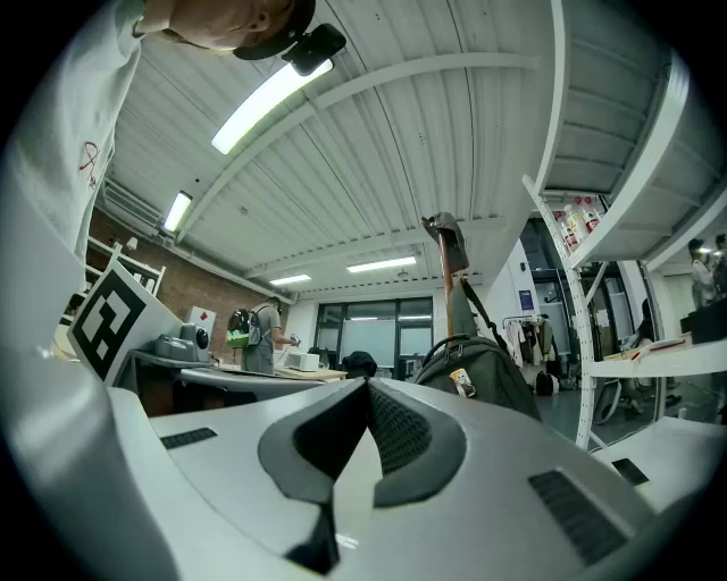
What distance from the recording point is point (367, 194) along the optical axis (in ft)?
6.370

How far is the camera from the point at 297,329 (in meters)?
4.889

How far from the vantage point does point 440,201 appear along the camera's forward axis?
6.365ft

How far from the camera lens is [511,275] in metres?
3.206

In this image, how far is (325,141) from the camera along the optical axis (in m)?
1.368

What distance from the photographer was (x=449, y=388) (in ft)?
1.179

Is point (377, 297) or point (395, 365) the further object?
point (377, 297)

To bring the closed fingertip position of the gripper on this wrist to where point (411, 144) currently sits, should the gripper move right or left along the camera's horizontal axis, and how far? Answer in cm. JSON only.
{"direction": "right", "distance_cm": 46.0}

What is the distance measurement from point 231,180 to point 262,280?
10.172 feet

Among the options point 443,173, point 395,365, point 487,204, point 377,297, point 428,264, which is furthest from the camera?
point 377,297

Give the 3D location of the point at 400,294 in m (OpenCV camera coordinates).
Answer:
(0.903, 0.101, 4.308)

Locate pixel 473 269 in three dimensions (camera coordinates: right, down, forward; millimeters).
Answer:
(2354, -459, 3365)

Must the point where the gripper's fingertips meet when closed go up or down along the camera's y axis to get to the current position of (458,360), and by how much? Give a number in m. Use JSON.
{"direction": "down", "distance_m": 0.118}

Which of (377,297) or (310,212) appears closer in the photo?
(310,212)

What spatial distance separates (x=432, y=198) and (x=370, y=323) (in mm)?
3403

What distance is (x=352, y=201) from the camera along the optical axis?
2.085 m

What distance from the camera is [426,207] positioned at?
2057mm

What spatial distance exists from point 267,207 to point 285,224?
1.326ft

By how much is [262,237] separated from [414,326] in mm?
3914

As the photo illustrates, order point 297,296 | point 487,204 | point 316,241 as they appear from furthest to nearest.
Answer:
point 297,296, point 316,241, point 487,204

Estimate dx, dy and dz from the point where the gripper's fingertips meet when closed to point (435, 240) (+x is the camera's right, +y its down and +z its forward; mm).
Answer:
(331, -285, 630)

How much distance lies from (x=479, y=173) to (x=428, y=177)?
58.6 cm

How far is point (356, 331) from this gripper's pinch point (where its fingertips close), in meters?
4.643

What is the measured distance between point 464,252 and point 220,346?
4619mm

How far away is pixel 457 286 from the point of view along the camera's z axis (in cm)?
53.5

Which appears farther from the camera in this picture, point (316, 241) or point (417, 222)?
point (316, 241)

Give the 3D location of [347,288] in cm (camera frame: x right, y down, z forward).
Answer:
(-49.7, -4.8, 471.8)
